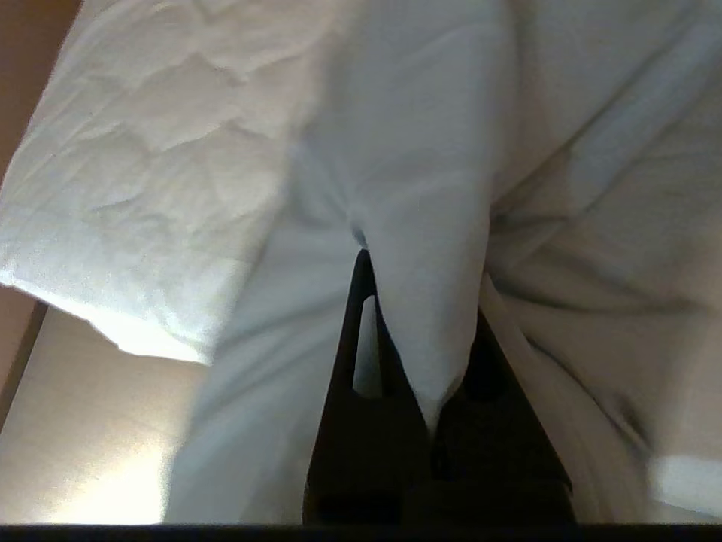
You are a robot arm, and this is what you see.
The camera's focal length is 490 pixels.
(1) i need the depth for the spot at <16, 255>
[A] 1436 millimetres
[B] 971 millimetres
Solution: B
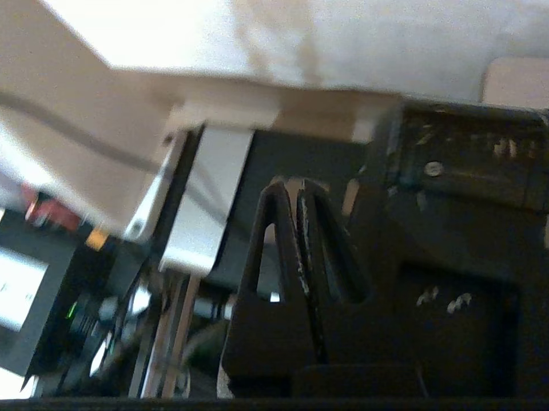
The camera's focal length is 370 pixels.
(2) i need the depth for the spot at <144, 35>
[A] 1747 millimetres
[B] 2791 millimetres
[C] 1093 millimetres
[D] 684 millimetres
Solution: D
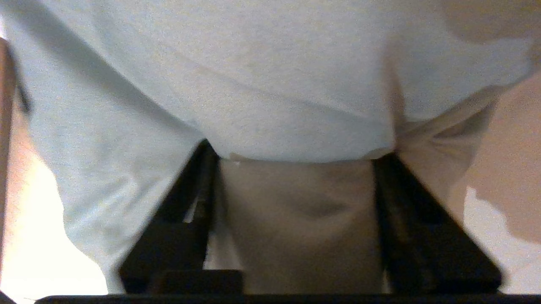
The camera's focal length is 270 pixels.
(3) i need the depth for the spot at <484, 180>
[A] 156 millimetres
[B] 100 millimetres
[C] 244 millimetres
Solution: A
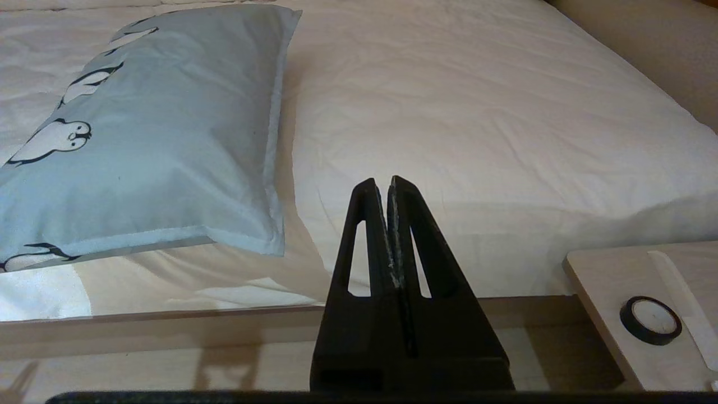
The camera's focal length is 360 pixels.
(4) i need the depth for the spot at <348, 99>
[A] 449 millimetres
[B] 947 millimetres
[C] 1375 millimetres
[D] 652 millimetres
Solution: D
